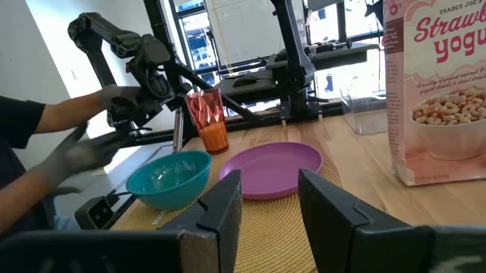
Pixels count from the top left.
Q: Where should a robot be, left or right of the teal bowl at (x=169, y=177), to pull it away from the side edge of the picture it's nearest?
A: right
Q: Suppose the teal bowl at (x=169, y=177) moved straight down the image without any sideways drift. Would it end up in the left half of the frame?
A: yes
